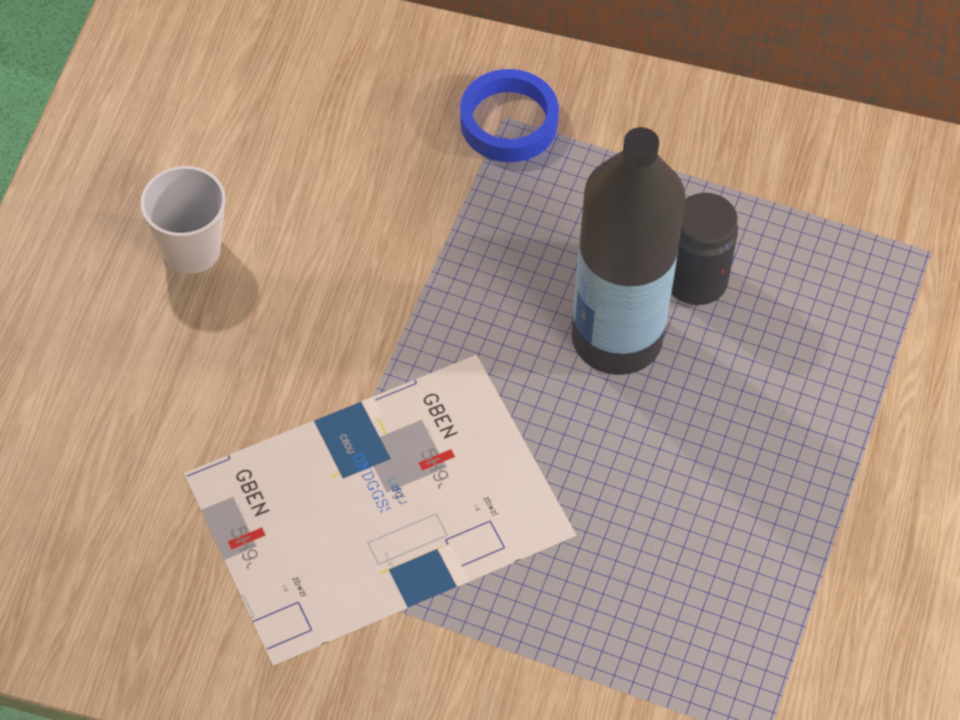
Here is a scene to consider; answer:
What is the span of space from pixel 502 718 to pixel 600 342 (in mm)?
364

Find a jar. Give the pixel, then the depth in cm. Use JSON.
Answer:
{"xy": [705, 249], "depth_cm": 209.0}

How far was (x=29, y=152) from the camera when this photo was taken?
88.89 inches

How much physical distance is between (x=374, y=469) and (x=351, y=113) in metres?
0.407

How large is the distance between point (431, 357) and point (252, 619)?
31.2 cm

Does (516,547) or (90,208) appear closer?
(516,547)

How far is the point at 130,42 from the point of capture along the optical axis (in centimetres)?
233.0

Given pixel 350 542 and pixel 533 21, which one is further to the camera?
pixel 533 21

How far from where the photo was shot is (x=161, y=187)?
2155 millimetres

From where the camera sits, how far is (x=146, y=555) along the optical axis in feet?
6.672

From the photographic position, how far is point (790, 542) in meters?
2.048

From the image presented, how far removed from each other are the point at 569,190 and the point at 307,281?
0.277 metres

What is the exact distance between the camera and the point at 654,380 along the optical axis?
2133 mm

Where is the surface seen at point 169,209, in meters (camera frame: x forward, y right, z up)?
(2.182, -0.299, 0.145)

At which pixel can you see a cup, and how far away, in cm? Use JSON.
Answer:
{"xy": [185, 216], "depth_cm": 219.9}

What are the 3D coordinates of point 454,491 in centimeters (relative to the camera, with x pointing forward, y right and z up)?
(207.0, -2.3, -12.0)

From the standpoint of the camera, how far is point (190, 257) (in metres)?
2.154

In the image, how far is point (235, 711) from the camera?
195.9 centimetres

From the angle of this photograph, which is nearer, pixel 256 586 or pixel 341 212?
pixel 256 586
